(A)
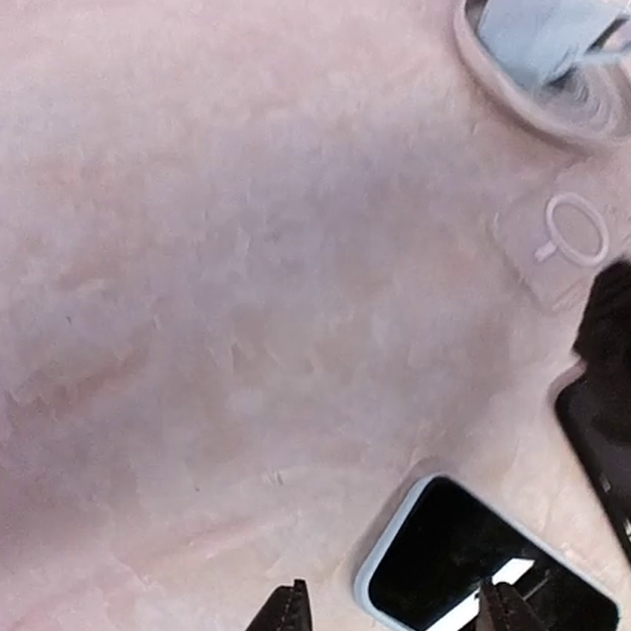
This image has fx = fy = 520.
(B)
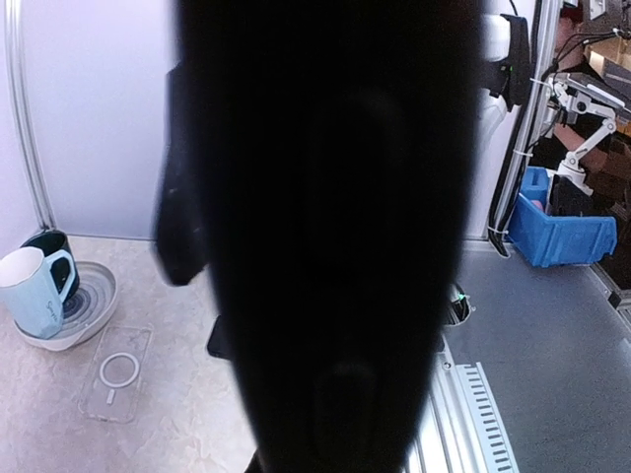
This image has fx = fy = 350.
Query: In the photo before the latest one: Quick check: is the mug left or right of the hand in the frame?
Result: right
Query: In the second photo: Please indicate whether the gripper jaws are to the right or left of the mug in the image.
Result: right
